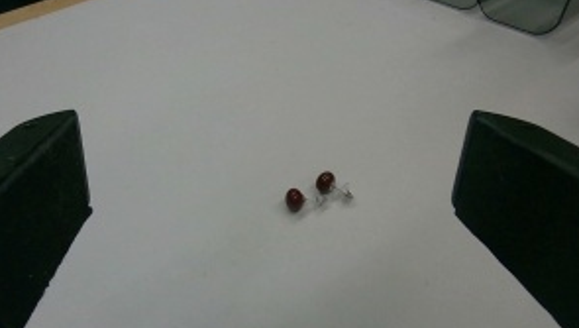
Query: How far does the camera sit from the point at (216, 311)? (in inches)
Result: Close to 7.2 in.
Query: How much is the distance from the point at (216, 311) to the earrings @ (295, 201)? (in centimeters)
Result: The distance is about 6.6 cm.
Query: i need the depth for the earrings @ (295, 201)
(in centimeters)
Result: Estimated at 21.7 cm.
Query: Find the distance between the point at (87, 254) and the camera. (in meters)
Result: About 0.203 m from the camera.
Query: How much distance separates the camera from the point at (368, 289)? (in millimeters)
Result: The depth is 189 mm.
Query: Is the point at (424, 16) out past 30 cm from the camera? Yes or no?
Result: Yes.
